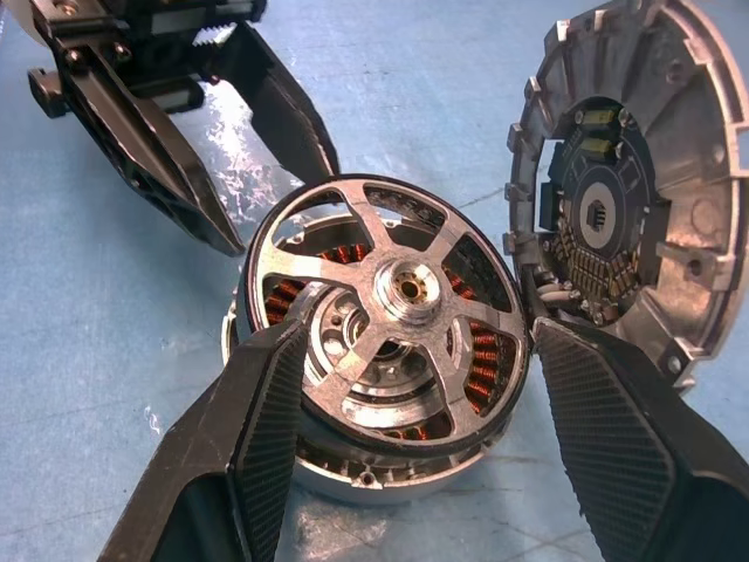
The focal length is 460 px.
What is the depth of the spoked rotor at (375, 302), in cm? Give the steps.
True size ≈ 9.1 cm
Endpoints: (330, 177), (442, 483)
Size in the image = √((442 - 330)² + (483 - 177)²) = 326 px
Distance = focal length · true size / size in the image = 460 · 9.1 / 326 = 12.8 cm
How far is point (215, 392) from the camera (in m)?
0.07
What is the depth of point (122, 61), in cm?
15.0
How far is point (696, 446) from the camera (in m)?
0.06
